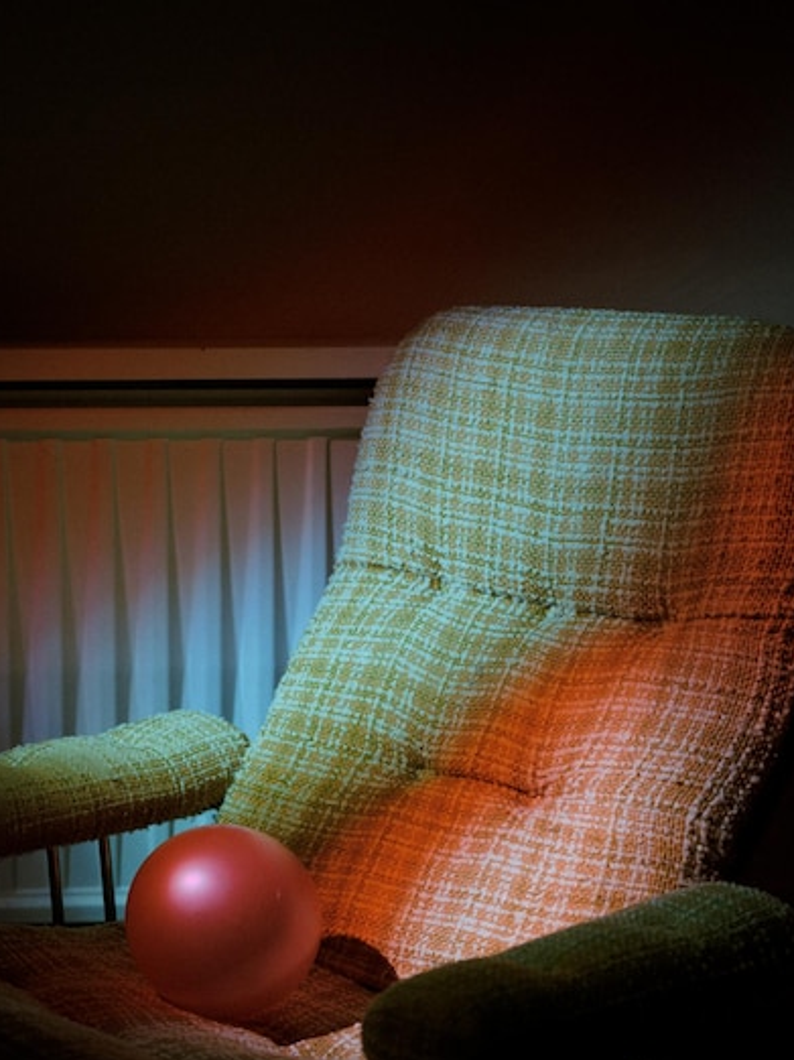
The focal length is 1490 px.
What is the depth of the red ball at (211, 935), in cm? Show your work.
Endpoints: (225, 825), (225, 1023)
Physical size ≈ 17.9 cm
Apparent size = 1023 - 825 = 198 px
Distance = focal length × physical size / apparent size = 1490 × 17.9 / 198 = 134.7 cm
